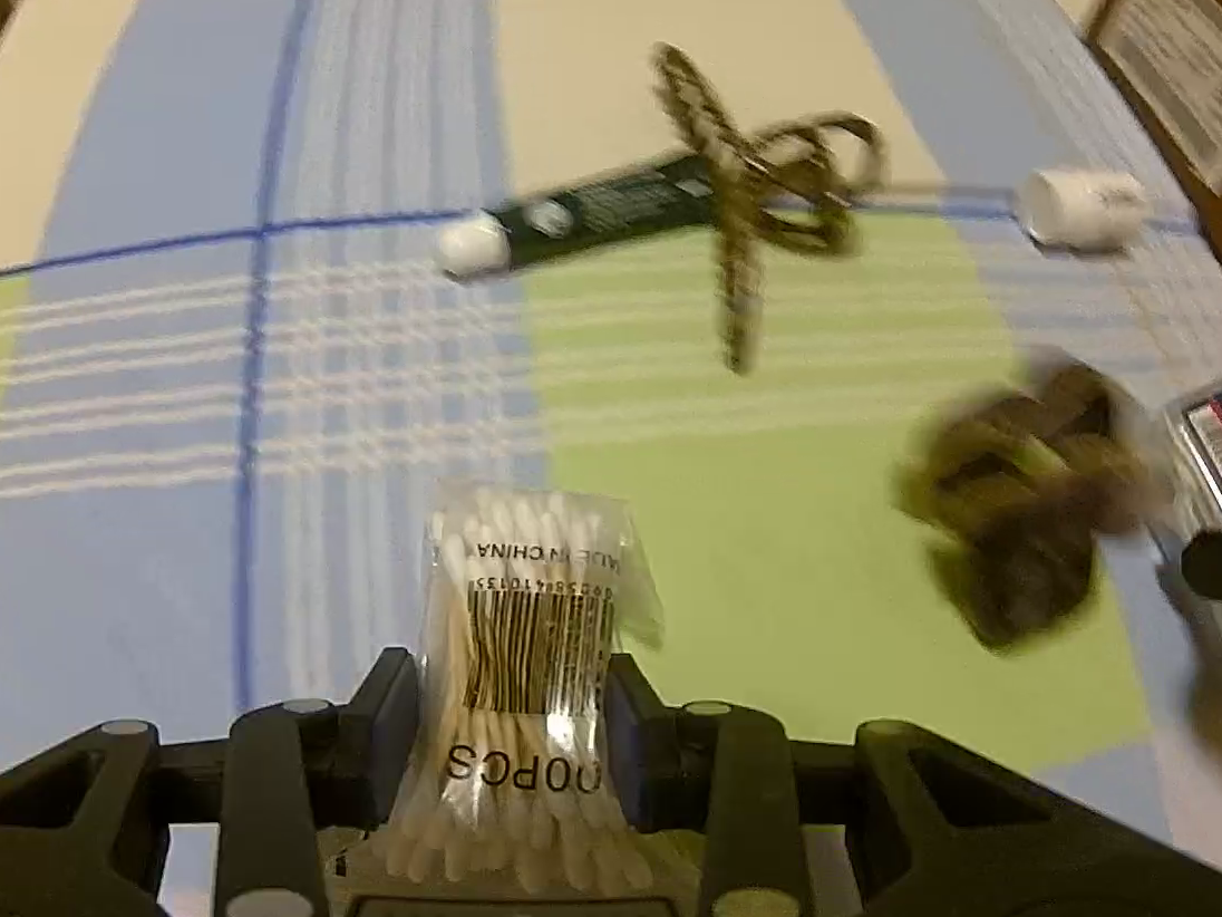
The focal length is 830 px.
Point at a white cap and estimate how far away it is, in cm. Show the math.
Position in the image: (472, 247)
Edge pixels: (436, 251), (506, 237)
Span in pixels = √((506 − 436)² + (251 − 237)²) = 71 px
Actual span ≈ 1.8 cm
Depth = focal length × actual span / span in pixels = 830 × 1.8 / 71 = 21.0 cm
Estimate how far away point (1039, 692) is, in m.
0.168
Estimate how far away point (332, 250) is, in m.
0.219
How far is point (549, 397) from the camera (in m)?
0.201
